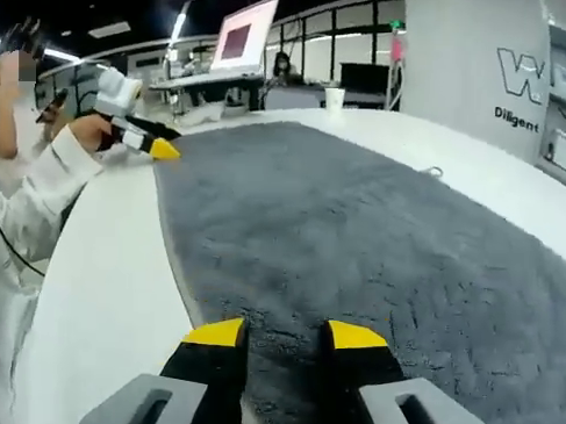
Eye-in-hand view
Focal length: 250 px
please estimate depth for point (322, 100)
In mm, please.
About 2164 mm.
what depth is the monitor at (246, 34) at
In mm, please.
About 595 mm.
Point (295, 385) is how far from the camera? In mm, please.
About 92 mm.
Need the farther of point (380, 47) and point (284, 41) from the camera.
Point (284, 41).
